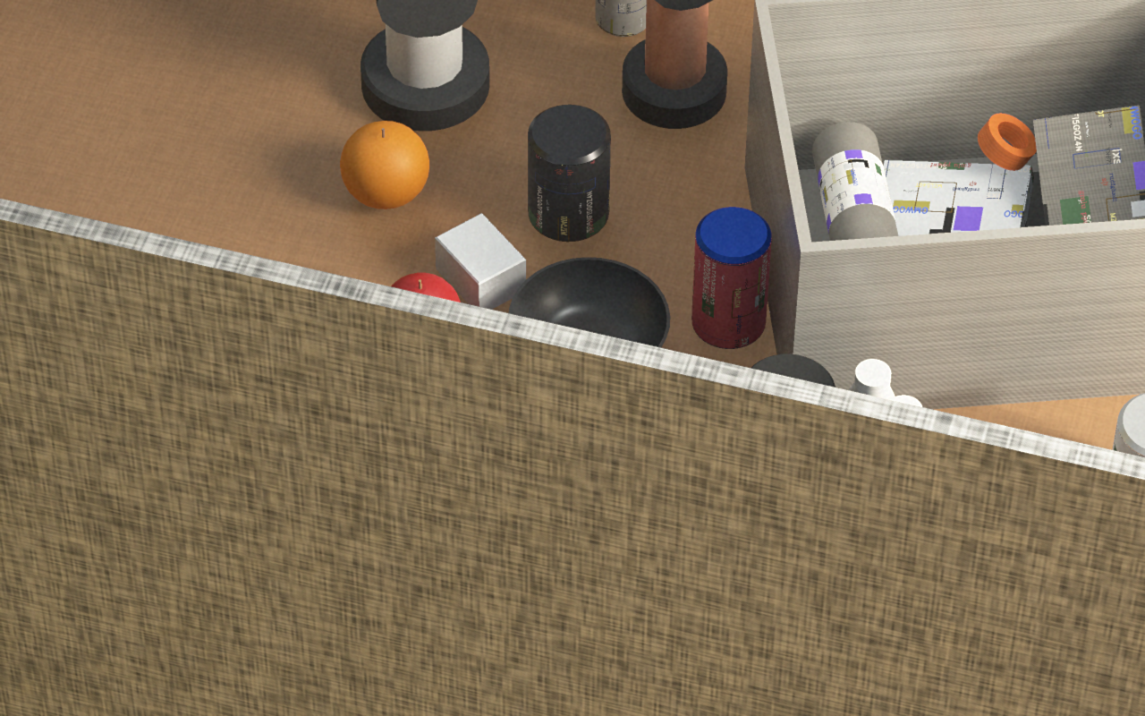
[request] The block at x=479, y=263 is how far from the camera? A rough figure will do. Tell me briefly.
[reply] Somewhere near 11 feet.
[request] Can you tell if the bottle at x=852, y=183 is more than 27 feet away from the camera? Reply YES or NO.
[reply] NO
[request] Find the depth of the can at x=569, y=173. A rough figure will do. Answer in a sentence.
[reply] It's 11 feet away.
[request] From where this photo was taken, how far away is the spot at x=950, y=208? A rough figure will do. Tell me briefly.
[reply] Roughly 11 feet from the viewpoint.
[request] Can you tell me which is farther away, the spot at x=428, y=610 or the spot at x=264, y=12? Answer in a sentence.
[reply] The spot at x=264, y=12 lies farther out.
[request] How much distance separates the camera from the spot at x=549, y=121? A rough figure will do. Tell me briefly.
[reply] 11 feet from the camera.
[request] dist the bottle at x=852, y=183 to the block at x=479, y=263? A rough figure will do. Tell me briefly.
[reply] Straight line: 1 foot.
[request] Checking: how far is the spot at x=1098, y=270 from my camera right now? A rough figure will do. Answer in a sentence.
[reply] The camera is 11 feet from the spot at x=1098, y=270.
